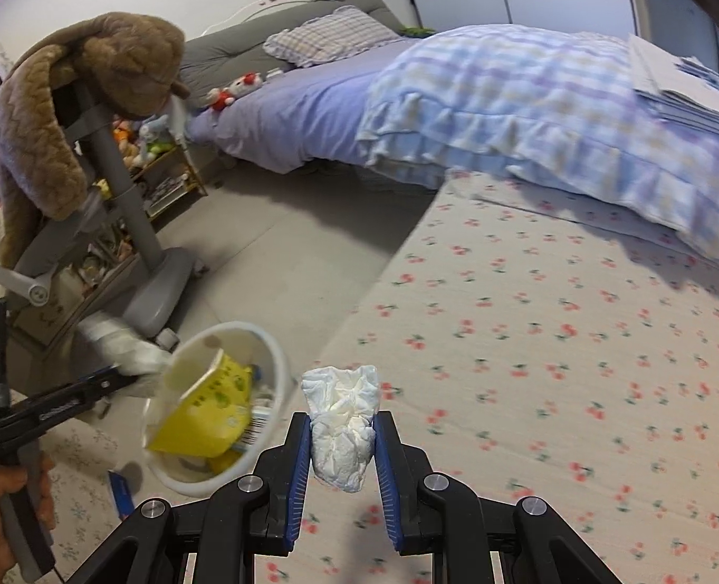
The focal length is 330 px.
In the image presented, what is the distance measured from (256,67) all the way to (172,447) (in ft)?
5.27

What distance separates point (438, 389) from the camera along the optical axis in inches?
8.66

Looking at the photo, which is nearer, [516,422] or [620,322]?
[516,422]

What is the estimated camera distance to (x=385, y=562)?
0.15m

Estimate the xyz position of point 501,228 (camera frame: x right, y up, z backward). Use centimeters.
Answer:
(14.8, 7.0, -31.4)

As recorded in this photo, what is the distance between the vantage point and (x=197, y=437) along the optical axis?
10.11 inches

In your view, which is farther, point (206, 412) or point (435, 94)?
point (435, 94)

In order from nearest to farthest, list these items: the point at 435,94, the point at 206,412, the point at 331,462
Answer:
the point at 331,462
the point at 206,412
the point at 435,94

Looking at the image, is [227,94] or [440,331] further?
[227,94]

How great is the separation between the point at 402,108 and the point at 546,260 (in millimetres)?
277

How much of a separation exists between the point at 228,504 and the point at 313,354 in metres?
0.61

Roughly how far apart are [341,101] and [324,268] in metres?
0.42

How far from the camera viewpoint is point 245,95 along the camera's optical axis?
1.06 m

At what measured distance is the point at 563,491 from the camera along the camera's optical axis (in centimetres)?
14.7

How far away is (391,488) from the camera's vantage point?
0.07 metres

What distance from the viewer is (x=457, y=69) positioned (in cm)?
35.3

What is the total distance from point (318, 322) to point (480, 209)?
464 mm

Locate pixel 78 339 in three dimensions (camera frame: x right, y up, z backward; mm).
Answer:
(-987, -123, -819)

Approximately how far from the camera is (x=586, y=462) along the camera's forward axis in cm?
15.4

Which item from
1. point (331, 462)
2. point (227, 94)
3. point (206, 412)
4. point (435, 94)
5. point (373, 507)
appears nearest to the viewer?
point (331, 462)

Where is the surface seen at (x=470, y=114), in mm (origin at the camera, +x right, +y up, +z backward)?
(142, 232, -357)

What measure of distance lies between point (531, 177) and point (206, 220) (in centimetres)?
129.6

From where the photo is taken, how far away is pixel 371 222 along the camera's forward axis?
91.2cm
